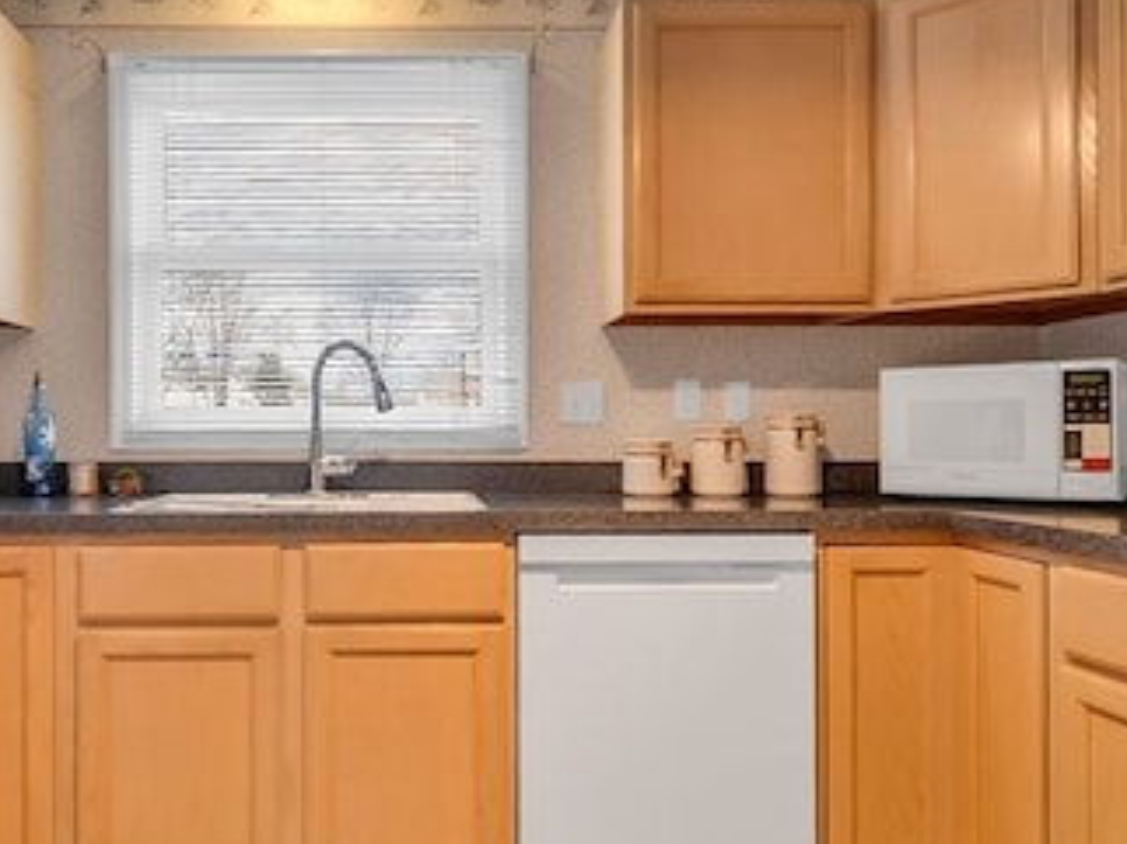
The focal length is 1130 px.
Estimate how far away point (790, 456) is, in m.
2.736
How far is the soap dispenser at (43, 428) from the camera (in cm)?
280.1
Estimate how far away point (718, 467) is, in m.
2.714
